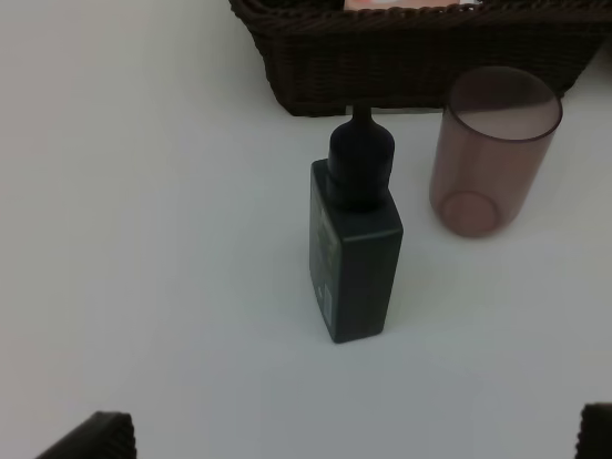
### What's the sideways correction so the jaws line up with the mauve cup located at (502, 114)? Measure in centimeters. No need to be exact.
I'd say 10 centimeters to the right.

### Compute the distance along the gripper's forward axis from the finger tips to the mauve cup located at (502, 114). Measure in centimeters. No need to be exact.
Looks like 31 centimeters.

